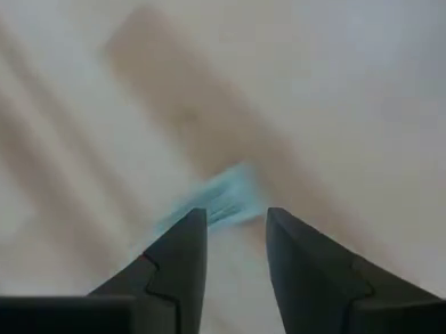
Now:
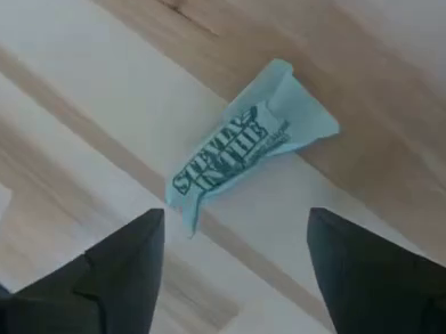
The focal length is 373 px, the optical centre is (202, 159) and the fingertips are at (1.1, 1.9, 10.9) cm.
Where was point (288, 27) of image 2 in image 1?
[250, 145]
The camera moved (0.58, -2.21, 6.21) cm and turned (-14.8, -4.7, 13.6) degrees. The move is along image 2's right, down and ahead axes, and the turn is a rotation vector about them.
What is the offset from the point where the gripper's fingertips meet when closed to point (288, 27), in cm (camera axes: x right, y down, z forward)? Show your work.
Match in image 1: (250, 145)
Lens distortion: small
With the camera's turn undone = (250, 145) rotated by (14.8, 4.7, -13.6) degrees = (268, 30)
Disparity in x = 268 - 288 = -20 px
Pixels from centre = 268 - 202 = 66 px
Depth = (focal length * move right - pixels from centre * move ahead) / disparity = (373 * 0.58 - 66 * 6.21) / (-20) = (216.34 - 409.86) / (-20) = -193.52 / (-20) = 9.7 cm
Right of the camera = (x - centre x) * depth / focal length = (288 - 202) * 9.7 / 373 = 2.2 cm
Down from the camera = (y - centre y) * depth / focal length = (27 - 159) * 9.7 / 373 = -3.4 cm
Offset = (right, down, depth) - fingertips = (2.2, -3.4, 9.7) - (1.1, 1.9, 10.9) = (1.1, -5.3, -1.2) cm
Between the fingers? no
